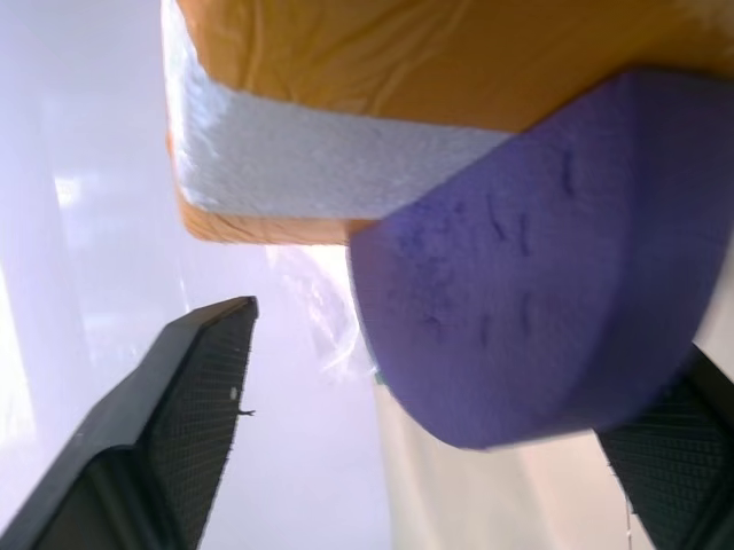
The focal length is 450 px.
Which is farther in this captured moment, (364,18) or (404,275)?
(404,275)

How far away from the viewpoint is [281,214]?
88 mm

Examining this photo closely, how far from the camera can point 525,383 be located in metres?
0.063

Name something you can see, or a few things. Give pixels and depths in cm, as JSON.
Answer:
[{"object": "purple foam handle", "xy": [529, 287], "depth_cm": 6.0}]

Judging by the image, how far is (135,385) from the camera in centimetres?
6.5

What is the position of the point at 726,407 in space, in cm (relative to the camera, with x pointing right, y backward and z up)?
(5.0, -6.2, -1.8)

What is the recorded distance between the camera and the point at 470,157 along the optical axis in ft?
0.212

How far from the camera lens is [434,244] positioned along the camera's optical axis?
0.077 m

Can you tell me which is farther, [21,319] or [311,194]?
[21,319]

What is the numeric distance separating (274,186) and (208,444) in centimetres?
4.4

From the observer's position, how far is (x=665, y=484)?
0.231 ft

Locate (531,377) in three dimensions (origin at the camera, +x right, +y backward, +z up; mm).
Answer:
(22, -61, -14)

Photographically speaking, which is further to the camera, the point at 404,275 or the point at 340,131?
the point at 404,275

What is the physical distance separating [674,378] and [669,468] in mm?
16

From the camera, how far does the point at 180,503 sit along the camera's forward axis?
65 millimetres

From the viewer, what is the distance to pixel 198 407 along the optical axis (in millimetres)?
71

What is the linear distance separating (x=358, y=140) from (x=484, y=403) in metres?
0.044

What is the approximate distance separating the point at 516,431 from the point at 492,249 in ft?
0.090
